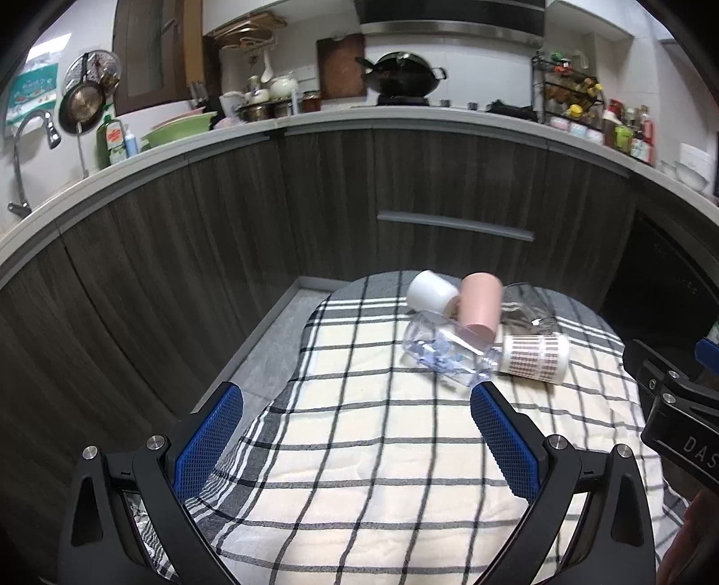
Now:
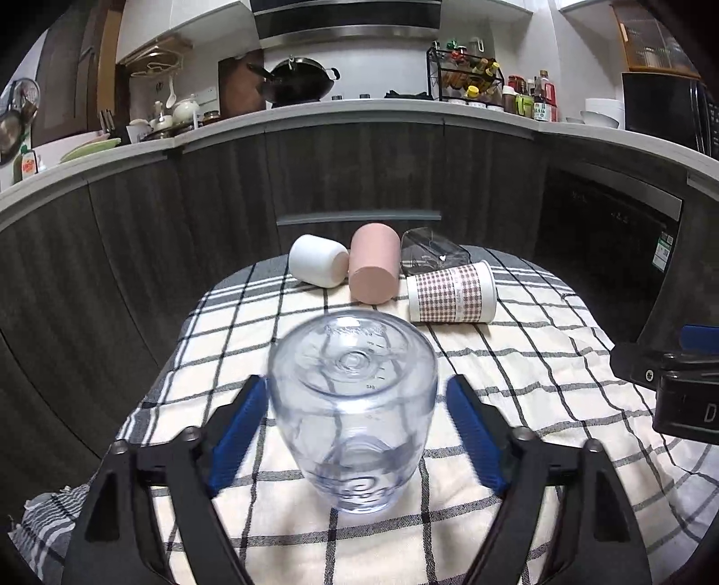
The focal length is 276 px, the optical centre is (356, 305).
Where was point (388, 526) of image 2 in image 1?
[452, 525]
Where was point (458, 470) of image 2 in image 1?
[503, 497]
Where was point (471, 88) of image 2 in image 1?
[573, 107]
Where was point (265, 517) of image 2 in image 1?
[375, 509]
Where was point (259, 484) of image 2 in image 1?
[375, 486]
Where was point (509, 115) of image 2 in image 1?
[609, 150]
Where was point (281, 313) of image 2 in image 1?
[396, 341]
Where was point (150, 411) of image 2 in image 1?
[280, 416]
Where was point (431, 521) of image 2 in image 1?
[478, 527]
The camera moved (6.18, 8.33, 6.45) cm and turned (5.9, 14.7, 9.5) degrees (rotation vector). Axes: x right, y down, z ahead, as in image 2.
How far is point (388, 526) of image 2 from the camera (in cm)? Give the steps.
Same point in image 1: (452, 525)
Lens distortion: too large to triangulate
Depth by eye ≈ 13.3 cm
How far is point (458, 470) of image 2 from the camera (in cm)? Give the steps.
Same point in image 1: (503, 497)
Lens distortion: too large to triangulate
Depth by eye ≈ 16.3 cm
